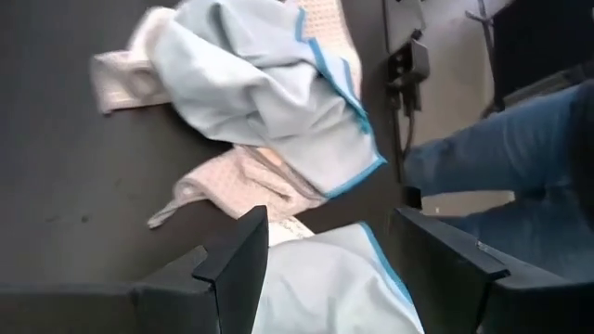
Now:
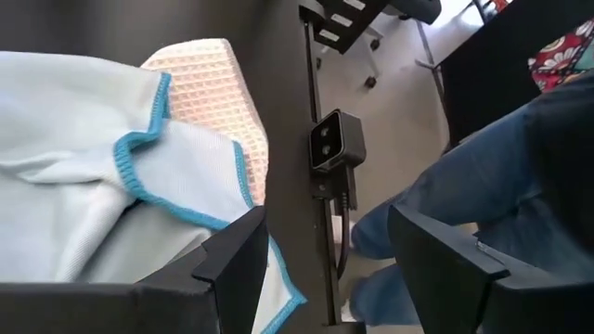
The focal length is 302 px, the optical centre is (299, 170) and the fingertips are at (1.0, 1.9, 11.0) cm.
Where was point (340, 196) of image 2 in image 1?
[408, 103]
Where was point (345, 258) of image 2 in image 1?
[409, 150]
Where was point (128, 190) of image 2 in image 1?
[317, 67]
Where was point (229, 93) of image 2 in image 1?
[333, 26]
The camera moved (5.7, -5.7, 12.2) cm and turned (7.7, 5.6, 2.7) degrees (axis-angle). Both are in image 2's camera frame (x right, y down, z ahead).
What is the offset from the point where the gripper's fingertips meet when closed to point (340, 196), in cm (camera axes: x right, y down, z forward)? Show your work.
Match in image 1: (408, 103)
Lens distortion: small
Without the rotation = (408, 103) rotated by (-7.7, -5.6, -2.7) degrees = (372, 142)
Disparity in y = 142 − 196 = -54 px
Pixels from centre = 142 − 170 = -28 px
Depth = (focal length × move down − pixels from centre × move ahead) / disparity = (302 × (-5.7) − (-28) × 12.2) / (-54) = (-1721.4 − (-341.6)) / (-54) = -1379.8 / (-54) = 25.6 cm
Right of the camera = (x − centre x) × depth / focal length = (340 − 299) × 25.6 / 302 = 3.5 cm
Down from the camera = (y − centre y) × depth / focal length = (196 − 170) × 25.6 / 302 = 2.2 cm
Offset = (right, down, depth) − fingertips = (3.5, 2.2, 25.6) − (1.0, 1.9, 11.0) = (2.5, 0.3, 14.6) cm
Between the fingers? no
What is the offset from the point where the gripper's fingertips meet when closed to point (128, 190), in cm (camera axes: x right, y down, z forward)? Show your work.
Match in image 1: (317, 67)
Lens distortion: small
Without the rotation = (317, 67) rotated by (-7.7, -5.6, -2.7) degrees = (284, 111)
Disparity in x = 284 − 128 = 156 px
Pixels from centre = 284 − 299 = -15 px
Depth = (focal length × move right − pixels from centre × move ahead) / disparity = (302 × 5.7 − (-15) × 12.2) / 156 = (1721.4 − (-183)) / 156 = 1904.4 / 156 = 12.2 cm
Right of the camera = (x − centre x) × depth / focal length = (128 − 299) × 12.2 / 302 = -6.9 cm
Down from the camera = (y − centre y) × depth / focal length = (190 − 170) × 12.2 / 302 = 0.8 cm
Offset = (right, down, depth) − fingertips = (-6.9, 0.8, 12.2) − (1.0, 1.9, 11.0) = (-7.9, -1.1, 1.2) cm
Between the fingers? no
